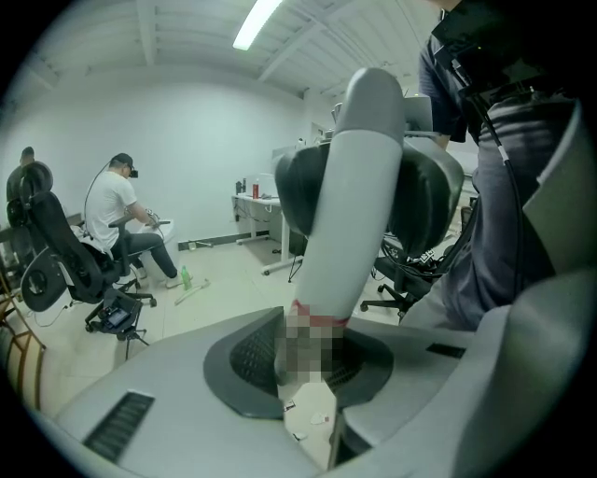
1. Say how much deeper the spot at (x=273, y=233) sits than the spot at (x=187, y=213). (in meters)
0.71 metres
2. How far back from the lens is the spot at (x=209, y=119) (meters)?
1.40 metres
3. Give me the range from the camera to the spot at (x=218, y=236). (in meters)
1.98 metres
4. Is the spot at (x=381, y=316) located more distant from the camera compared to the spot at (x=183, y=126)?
No
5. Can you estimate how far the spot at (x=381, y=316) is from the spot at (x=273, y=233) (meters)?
1.88 metres
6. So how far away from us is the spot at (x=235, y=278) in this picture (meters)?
1.32 metres
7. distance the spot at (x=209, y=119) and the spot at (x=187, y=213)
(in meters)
1.31 metres
